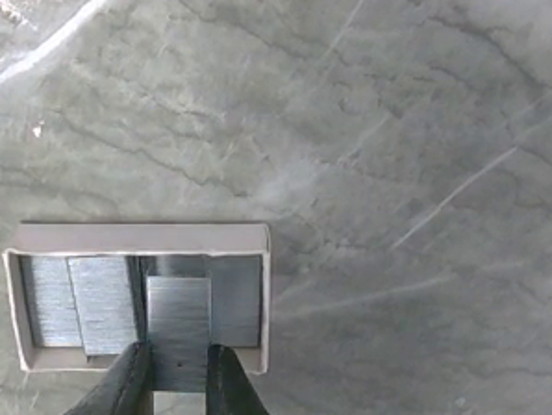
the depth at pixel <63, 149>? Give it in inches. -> ~5.7 in.
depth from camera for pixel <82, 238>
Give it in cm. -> ~15.2 cm.
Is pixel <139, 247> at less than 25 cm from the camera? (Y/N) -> Y.
